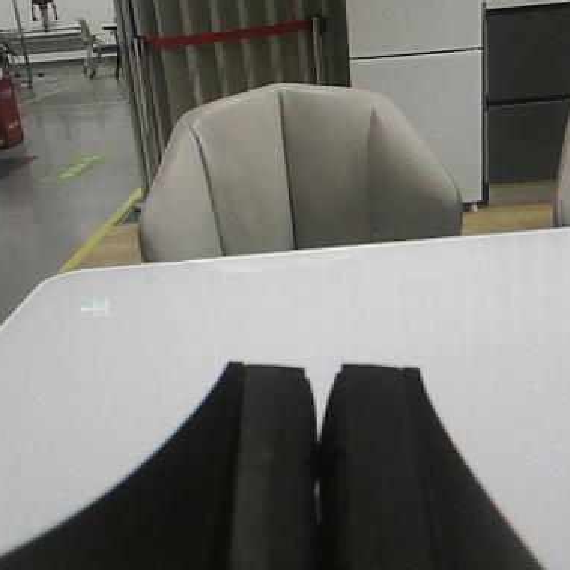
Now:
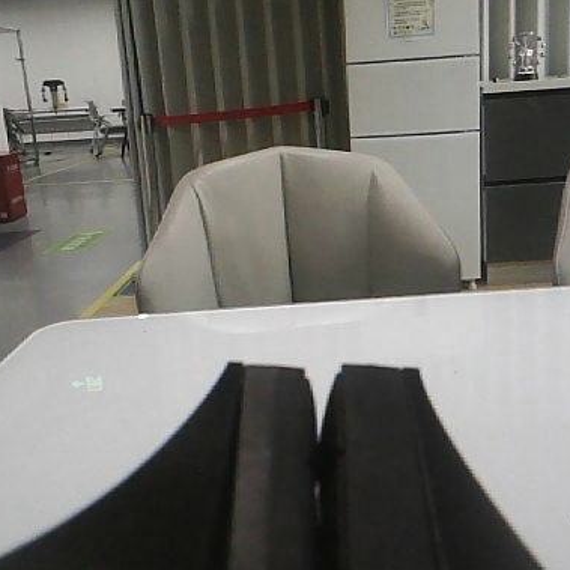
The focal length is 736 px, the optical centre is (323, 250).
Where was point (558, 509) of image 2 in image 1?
[555, 466]
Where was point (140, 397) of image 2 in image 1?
[148, 352]
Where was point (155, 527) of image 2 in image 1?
on the gripper
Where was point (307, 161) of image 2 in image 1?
[306, 99]
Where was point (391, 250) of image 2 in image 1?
[392, 188]
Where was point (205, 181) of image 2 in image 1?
[203, 121]
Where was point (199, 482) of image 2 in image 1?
on the gripper
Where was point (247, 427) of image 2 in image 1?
on the gripper
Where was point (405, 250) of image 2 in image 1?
[406, 188]
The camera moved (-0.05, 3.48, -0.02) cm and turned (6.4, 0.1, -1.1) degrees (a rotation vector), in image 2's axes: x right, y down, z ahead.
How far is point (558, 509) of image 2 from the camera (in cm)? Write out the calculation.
Same point in image 1: (555, 466)
Lens distortion: small
Corrected for the turn = (555, 466) rotated by (-6.4, -0.1, 1.1) degrees = (558, 563)
Disparity in y = 563 − 509 = 54 px
Pixels from centre = 563 − 250 = 313 px
Depth = (focal length × move down − pixels from centre × move ahead) ÷ disparity = (736 × 3.48 − 313 × (-0.02)) ÷ 54 = (2561.28 − (-6.26)) ÷ 54 = 2567.54 ÷ 54 = 47.5 cm
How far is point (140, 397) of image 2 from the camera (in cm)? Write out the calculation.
Same point in image 1: (148, 352)
Lens distortion: small
Corrected for the turn = (148, 352) rotated by (-6.4, -0.1, 1.1) degrees = (140, 434)
Disparity in y = 434 − 397 = 37 px
Pixels from centre = 434 − 250 = 184 px
Depth = (focal length × move down − pixels from centre × move ahead) ÷ disparity = (736 × 3.48 − 184 × (-0.02)) ÷ 37 = (2561.28 − (-3.68)) ÷ 37 = 2564.96 ÷ 37 = 69.3 cm
